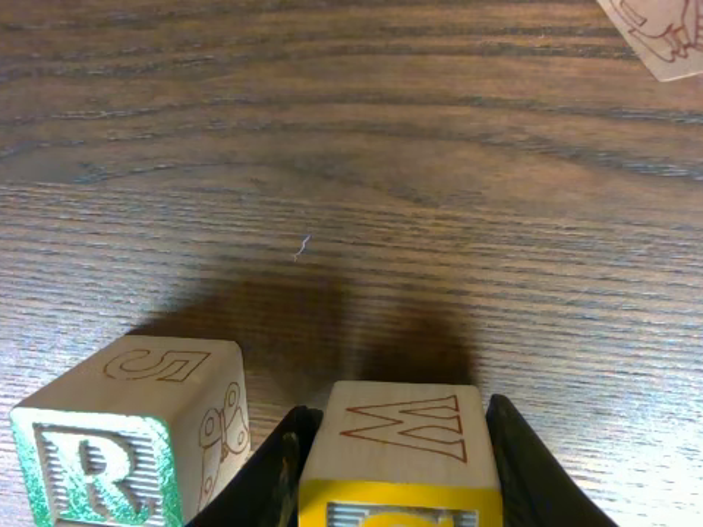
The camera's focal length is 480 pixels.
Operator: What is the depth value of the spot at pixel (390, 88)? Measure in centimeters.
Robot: 9.6 cm
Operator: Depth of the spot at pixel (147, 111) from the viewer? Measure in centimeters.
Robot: 10.7 cm
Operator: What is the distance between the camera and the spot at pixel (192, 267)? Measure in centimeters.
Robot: 11.4 cm
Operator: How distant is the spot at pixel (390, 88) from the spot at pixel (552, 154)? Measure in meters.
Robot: 0.035 m
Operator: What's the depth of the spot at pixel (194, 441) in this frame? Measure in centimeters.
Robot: 9.0 cm
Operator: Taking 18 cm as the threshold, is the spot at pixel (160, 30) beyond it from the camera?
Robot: nope
